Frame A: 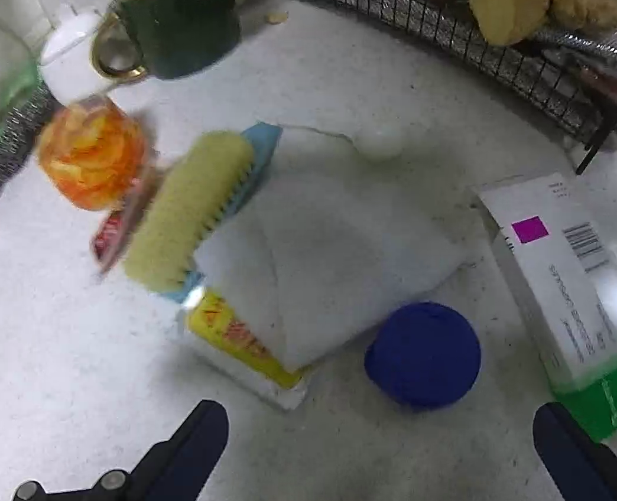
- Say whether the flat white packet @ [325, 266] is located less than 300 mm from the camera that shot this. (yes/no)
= yes
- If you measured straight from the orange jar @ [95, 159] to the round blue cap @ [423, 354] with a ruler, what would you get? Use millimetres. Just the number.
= 174
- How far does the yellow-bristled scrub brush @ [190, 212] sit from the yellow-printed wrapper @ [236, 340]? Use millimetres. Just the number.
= 56
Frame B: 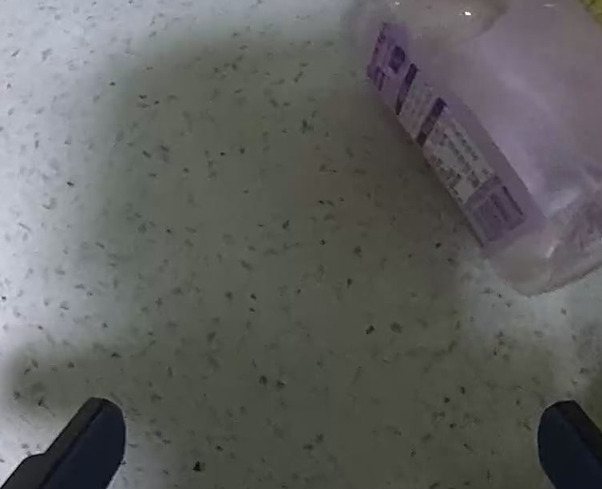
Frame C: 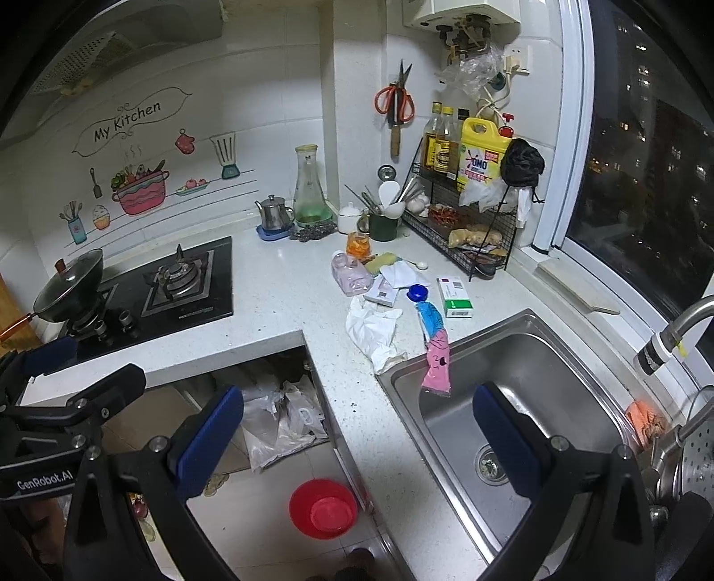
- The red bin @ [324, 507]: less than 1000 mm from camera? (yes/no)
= yes
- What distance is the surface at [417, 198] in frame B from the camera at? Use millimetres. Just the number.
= 134
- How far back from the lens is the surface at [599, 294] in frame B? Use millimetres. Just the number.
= 129
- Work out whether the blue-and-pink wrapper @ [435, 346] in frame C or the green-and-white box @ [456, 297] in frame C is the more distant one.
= green-and-white box
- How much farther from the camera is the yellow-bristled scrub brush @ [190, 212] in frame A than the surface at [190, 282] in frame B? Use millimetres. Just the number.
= 22
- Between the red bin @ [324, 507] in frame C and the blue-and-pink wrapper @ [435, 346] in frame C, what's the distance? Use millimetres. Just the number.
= 740
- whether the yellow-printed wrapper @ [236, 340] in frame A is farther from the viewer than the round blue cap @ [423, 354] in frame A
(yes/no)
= yes
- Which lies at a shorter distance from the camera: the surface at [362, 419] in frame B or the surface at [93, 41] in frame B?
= surface at [362, 419] in frame B
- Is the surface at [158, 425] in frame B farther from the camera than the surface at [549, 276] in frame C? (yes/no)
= no
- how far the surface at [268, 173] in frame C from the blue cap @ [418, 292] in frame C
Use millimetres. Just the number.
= 538
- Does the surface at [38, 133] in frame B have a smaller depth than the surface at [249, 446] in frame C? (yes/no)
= yes
